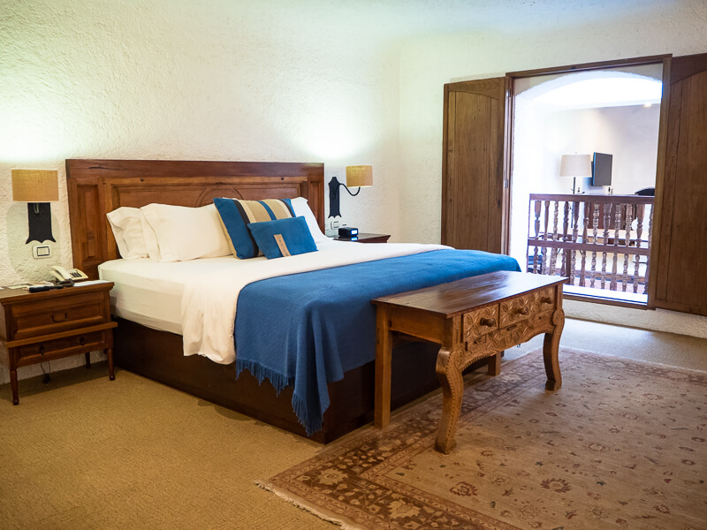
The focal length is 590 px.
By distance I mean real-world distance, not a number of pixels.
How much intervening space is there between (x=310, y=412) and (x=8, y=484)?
124cm

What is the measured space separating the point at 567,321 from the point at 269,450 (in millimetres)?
3353

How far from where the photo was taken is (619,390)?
3361mm

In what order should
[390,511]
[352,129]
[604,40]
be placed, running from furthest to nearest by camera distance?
1. [352,129]
2. [604,40]
3. [390,511]

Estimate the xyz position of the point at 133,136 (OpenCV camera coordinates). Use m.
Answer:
(-1.52, -0.88, 4.05)

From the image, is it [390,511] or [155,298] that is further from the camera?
[155,298]

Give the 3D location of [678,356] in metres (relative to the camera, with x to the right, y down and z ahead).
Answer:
(2.25, 0.63, 4.08)

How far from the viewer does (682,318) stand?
15.3ft

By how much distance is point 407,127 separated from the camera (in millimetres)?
6230

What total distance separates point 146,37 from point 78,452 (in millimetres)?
2817

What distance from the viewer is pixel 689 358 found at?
404 centimetres

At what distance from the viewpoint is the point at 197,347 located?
3.00 metres

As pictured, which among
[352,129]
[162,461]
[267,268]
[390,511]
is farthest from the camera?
[352,129]

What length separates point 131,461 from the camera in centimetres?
255

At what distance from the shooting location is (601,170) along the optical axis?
9.06m

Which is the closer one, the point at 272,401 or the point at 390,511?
the point at 390,511

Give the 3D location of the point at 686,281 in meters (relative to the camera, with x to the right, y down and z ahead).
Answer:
(2.58, 0.13, 4.57)

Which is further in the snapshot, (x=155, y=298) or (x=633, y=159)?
(x=633, y=159)

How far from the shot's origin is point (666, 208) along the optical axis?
4.59 meters

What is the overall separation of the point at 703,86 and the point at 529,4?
56.2 inches

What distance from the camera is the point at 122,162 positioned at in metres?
3.94

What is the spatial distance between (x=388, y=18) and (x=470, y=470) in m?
4.07

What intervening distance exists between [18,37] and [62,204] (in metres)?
1.00
